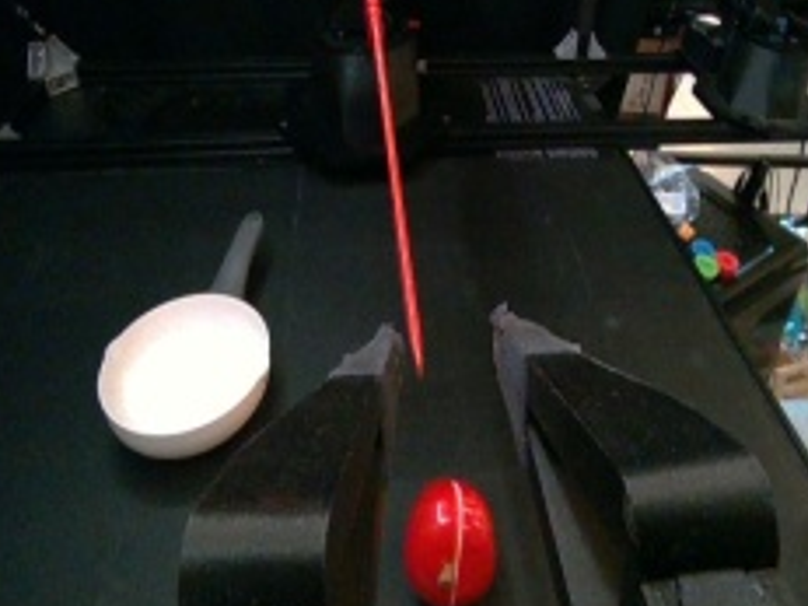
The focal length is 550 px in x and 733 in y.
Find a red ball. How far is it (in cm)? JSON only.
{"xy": [449, 541], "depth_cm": 29.6}
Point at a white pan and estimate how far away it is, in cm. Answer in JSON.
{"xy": [187, 369], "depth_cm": 42.2}
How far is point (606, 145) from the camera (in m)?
0.675
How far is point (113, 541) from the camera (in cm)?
34.1
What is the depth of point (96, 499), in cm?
35.9
